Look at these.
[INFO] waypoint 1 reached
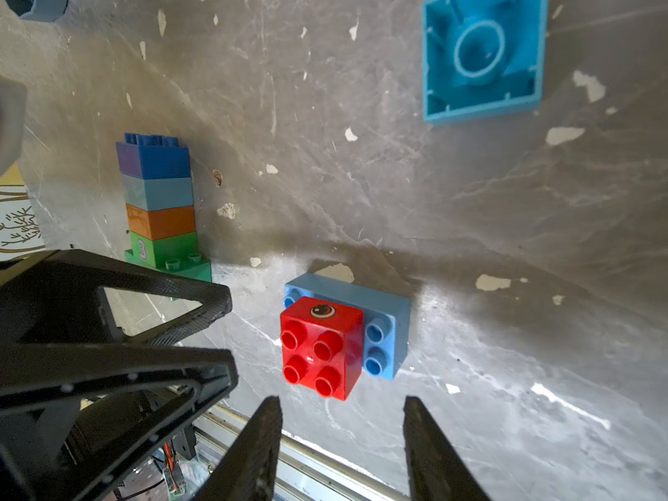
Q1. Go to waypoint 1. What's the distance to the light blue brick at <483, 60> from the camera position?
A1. 8.5 cm.

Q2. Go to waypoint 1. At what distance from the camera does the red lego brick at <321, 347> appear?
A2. 11.7 cm.

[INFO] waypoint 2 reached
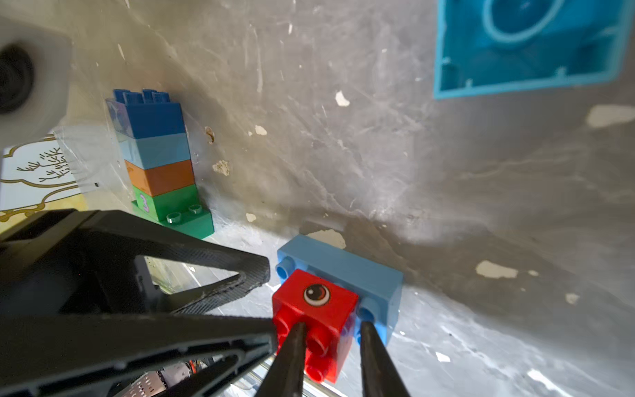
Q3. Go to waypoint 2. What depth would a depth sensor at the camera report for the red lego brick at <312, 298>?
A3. 9.4 cm.

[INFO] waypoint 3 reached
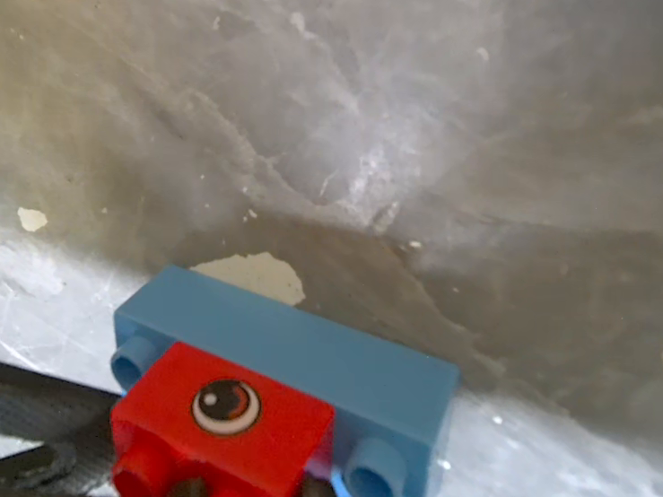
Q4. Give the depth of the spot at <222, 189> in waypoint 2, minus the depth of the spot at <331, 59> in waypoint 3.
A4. 8.5 cm.

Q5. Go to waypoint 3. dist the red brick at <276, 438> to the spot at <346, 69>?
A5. 5.1 cm.

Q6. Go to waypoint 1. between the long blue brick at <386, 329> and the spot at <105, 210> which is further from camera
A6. The spot at <105, 210>.

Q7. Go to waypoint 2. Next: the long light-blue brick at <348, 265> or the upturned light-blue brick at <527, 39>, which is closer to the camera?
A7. The upturned light-blue brick.

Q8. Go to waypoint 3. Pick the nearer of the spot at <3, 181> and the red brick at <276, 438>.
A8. The red brick at <276, 438>.

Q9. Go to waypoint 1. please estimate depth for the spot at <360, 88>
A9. 12.5 cm.

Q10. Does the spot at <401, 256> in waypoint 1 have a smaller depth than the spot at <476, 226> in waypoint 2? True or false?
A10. False.

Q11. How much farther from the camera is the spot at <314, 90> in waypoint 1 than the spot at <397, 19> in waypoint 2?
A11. 5.9 cm.

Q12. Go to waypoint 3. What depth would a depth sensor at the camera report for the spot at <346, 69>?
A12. 8.7 cm.

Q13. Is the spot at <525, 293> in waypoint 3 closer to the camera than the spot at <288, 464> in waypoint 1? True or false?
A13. True.

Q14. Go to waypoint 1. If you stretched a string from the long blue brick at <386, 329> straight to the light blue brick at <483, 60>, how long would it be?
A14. 9.5 cm.

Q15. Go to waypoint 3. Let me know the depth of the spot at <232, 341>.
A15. 10.4 cm.

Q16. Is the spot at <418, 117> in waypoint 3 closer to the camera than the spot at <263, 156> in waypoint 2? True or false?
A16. True.

